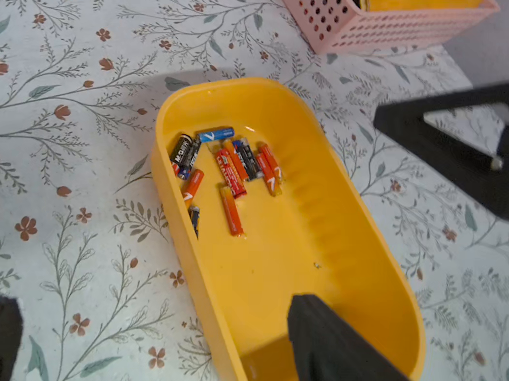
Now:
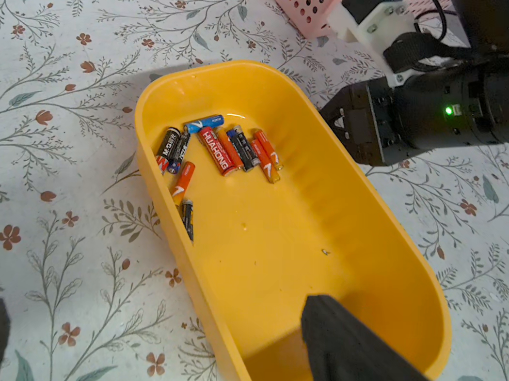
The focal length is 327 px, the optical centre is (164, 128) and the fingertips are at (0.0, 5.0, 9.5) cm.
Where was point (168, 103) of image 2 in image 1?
[185, 111]
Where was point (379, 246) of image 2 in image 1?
[366, 264]
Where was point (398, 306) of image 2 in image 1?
[378, 321]
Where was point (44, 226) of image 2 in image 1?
[59, 220]
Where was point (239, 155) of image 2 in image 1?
[245, 166]
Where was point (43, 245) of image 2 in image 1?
[58, 239]
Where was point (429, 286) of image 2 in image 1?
[407, 304]
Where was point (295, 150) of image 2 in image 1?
[298, 168]
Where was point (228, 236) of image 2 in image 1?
[229, 244]
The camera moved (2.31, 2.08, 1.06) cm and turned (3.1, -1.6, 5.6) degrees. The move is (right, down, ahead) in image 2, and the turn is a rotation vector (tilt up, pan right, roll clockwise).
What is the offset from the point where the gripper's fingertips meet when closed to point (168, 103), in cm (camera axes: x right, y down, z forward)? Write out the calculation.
Match in image 1: (185, 111)
Lens distortion: small
With the camera's turn undone = (185, 111) rotated by (-3.1, 1.6, -5.6) degrees = (193, 126)
Disparity in x = 193 - 168 = 25 px
Pixels from centre = 193 - 164 = 29 px
Depth = (focal length * move right - pixels from centre * move ahead) / disparity = (327 * 2.31 - 29 * 1.06) / 25 = (755.37 - 30.74) / 25 = 724.63 / 25 = 29.0 cm
Right of the camera = (x - centre x) * depth / focal length = (168 - 164) * 29.0 / 327 = 0.4 cm
Down from the camera = (y - centre y) * depth / focal length = (103 - 128) * 29.0 / 327 = -2.2 cm
Offset = (right, down, depth) - fingertips = (0.4, -2.2, 29.0) - (0.0, 5.0, 9.5) = (0.4, -7.2, 19.5) cm
Between the fingers? no
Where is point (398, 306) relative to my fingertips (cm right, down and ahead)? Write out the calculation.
Match in image 1: (378, 321)
Lens distortion: small, but non-square pixels can throw off triangulation
Depth by eye ~ 23.3 cm
Right of the camera ~ 16.9 cm
Down from the camera ~ 12.0 cm
Offset = (right, down, depth) - fingertips = (16.9, 12.0, 23.3) - (0.0, 5.0, 9.5) = (16.9, 7.0, 13.8) cm
Between the fingers? no
